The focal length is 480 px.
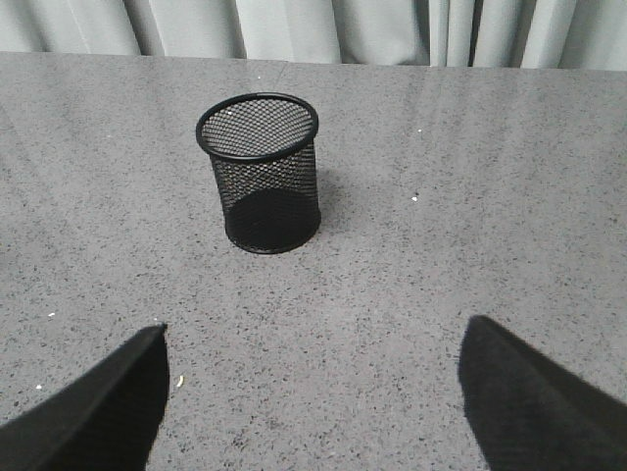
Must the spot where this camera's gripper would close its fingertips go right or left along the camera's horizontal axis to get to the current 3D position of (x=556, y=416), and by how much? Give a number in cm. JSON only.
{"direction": "right", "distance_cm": 3.6}

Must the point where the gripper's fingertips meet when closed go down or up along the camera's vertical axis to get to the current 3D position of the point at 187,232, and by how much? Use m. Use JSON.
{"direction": "up", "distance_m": 0.026}

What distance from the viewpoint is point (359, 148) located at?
0.490 meters

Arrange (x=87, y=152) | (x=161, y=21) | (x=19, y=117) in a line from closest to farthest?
(x=87, y=152) < (x=19, y=117) < (x=161, y=21)

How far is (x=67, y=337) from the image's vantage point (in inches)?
13.28

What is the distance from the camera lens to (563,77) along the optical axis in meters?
0.569

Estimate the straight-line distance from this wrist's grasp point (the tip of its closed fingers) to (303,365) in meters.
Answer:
0.203

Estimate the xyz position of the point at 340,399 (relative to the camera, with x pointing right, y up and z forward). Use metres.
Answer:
(0.014, -0.106, 0.293)

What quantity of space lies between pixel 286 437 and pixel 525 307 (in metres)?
0.184

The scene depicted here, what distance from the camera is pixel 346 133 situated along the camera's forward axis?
0.511 meters

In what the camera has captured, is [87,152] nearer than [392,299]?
No

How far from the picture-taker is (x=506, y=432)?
0.092m

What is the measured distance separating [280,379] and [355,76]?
1.371 feet

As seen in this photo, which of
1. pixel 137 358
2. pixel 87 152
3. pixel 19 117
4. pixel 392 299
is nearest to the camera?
pixel 137 358

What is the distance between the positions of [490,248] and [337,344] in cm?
14.8

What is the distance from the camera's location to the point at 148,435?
98mm

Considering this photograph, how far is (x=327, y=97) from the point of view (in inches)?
22.37

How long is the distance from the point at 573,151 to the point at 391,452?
34.3 cm

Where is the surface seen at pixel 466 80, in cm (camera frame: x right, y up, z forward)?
(17.8, 17.2, 57.6)

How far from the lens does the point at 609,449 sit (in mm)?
62

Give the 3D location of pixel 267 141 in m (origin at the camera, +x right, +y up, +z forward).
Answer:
(-0.039, 0.066, 0.381)

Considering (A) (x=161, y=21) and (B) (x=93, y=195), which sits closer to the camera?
(B) (x=93, y=195)

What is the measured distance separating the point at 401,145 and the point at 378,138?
0.026 metres

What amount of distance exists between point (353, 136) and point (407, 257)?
0.179 metres

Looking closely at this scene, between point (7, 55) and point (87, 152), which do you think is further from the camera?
point (7, 55)

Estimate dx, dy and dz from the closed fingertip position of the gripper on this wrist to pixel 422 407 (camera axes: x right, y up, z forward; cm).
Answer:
(6.2, -7.6, 17.0)

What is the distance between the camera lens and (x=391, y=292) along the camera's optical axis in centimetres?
35.1
